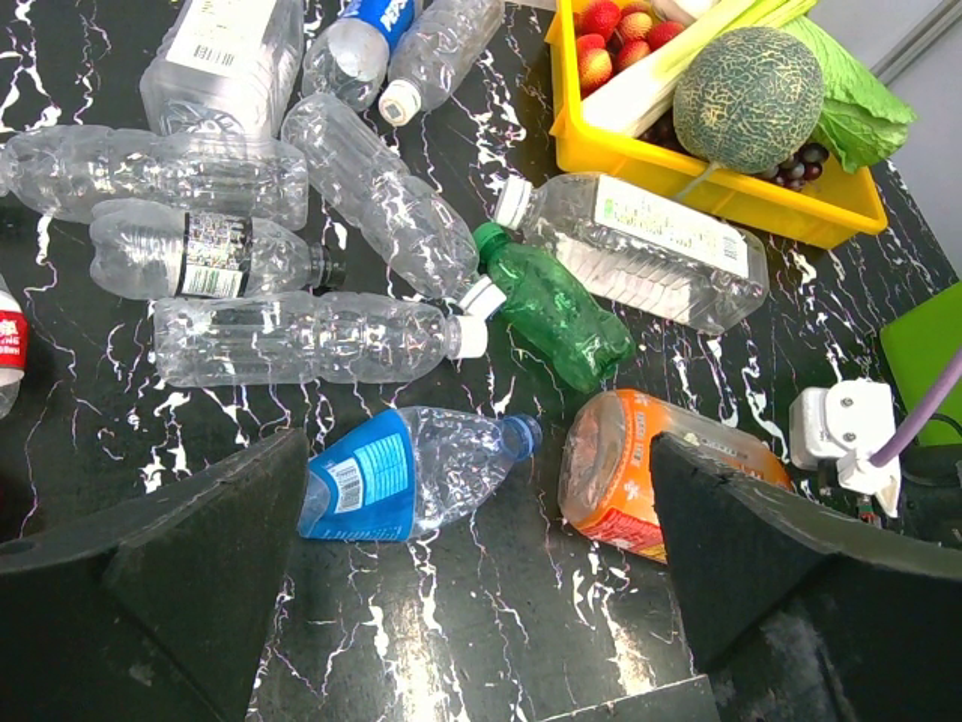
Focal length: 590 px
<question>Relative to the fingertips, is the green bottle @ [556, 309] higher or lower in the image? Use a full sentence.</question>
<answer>In the image, the green bottle @ [556, 309] appears higher than the fingertips.</answer>
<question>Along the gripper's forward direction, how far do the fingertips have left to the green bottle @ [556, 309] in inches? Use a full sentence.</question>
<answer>The forward offset of the green bottle @ [556, 309] from the gripper's fingertips along the gripper's pointing direction is 9.3 in.</answer>
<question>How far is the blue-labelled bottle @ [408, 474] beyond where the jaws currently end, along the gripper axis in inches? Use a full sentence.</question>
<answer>In the gripper's forward direction, the gap from the tips to the blue-labelled bottle @ [408, 474] measures 3.8 in.</answer>
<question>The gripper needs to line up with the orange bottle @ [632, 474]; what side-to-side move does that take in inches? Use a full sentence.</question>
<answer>The arm's lateral step to align the jaws with the orange bottle @ [632, 474] is 3.6 in to the right.</answer>
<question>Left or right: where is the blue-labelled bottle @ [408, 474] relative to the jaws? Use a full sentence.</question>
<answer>The lateral correction needed for the blue-labelled bottle @ [408, 474] is to the left.</answer>
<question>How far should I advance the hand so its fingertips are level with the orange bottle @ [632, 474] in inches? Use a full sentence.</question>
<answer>The approach-axis offset between the TCP and the orange bottle @ [632, 474] is 3.9 in.</answer>
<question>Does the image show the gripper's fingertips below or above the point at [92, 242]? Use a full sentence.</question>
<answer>The gripper's fingertips appear below the point at [92, 242] in the image.</answer>
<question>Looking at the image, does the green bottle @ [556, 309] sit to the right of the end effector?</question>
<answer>Yep</answer>
